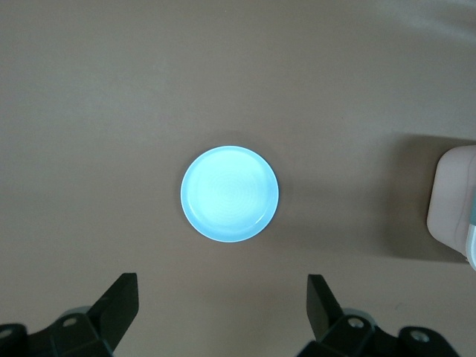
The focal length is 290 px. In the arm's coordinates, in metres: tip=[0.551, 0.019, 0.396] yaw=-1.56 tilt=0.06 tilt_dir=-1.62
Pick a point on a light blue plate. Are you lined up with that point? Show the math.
Light blue plate: at (230, 191)
Going straight down, the gripper lands at: (223, 195)
Error right in the image ≈ 0.015 m
Error up in the image ≈ 0.007 m
Image right, in the arm's axes = (cos(yaw), sin(yaw)) = (cos(-1.56), sin(-1.56)) = (0.011, -1.000)
Image up, in the arm's axes = (-sin(yaw), cos(yaw)) = (1.000, 0.011)
Move = error right × image right + error up × image up = 0.015 × (0.011, -1.000) + 0.007 × (1.000, 0.011) = (0.007, -0.015) m
Goal = tip + move = (0.551, 0.019) + (0.007, -0.015) = (0.558, 0.004) m
Distance to move = √(0.007² + (-0.015)²) = 0.017 m
Lined up (within 0.02 m)? 0.017 < 0.02, so yes
